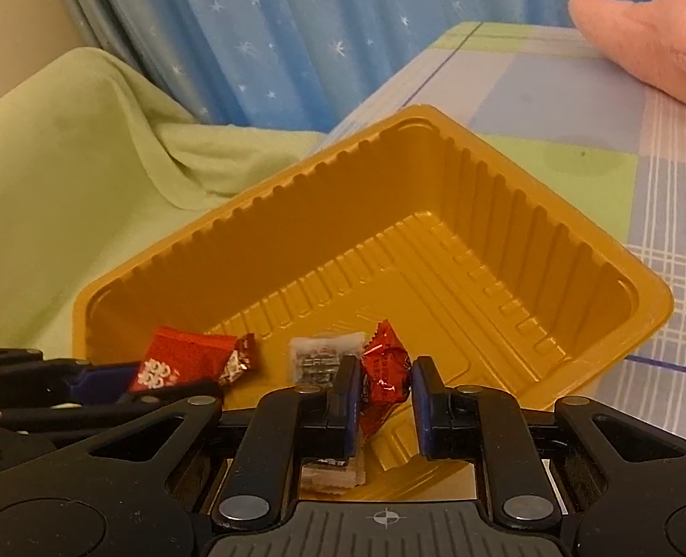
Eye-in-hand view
camera depth of pixel (227, 493) - 63 millimeters
measured depth of pixel (480, 274) - 284 millimeters
which nearer the small red foil candy at (385, 371) vs pixel (196, 30) - The small red foil candy at (385, 371)
nearer item, pixel (391, 496) vs pixel (416, 241) - Pixel (391, 496)
camera-nearest of pixel (649, 239) and pixel (212, 29) - Pixel (649, 239)
